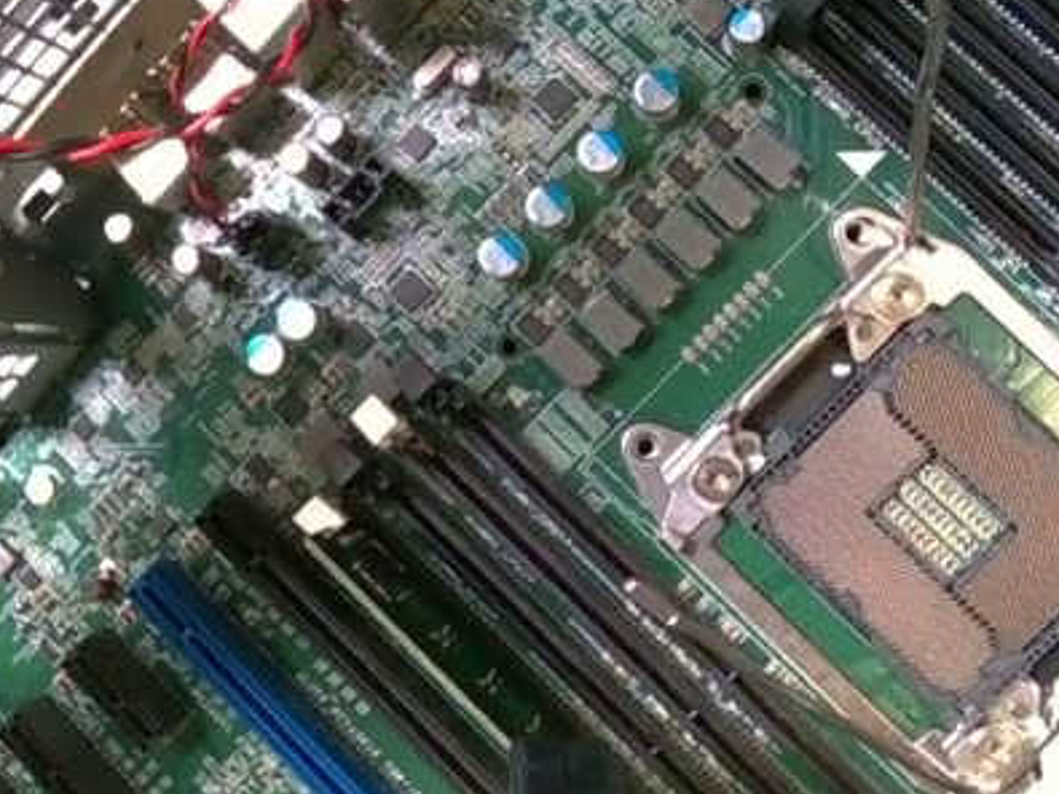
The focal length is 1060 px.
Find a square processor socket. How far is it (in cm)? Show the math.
Location: (928, 502)
Opposite edges: (854, 618), (1044, 424)
Size in the image = sqrt((1044 - 854)^2 + (618 - 424)^2) = 272 px
True size: about 4.9 cm
Distance from the camera = focal length * true size / size in the image = 1060 * 4.9 / 272 = 19.1 cm
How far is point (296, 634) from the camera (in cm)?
21.3
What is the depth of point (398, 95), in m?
0.209
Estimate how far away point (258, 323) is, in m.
0.214
